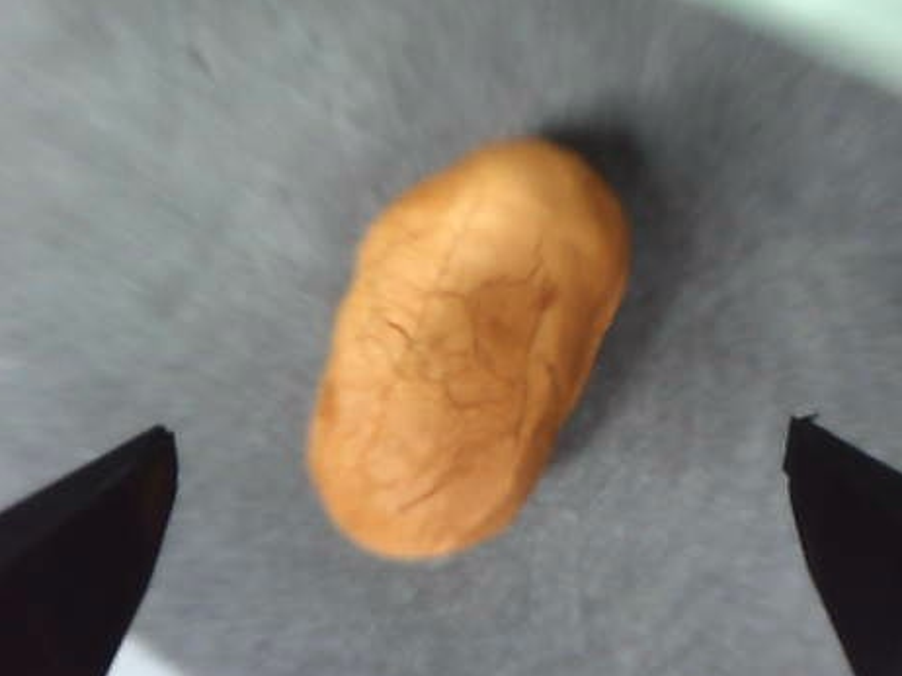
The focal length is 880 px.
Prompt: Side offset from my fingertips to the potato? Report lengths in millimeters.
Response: 1 to the left

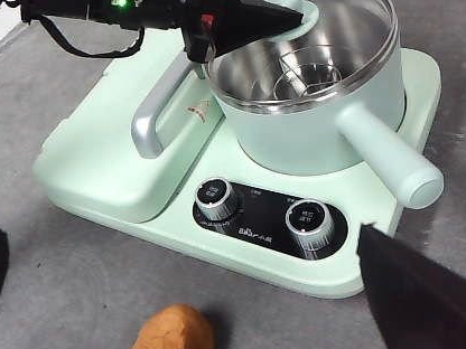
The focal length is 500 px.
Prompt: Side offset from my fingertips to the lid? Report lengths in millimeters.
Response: 123 to the right

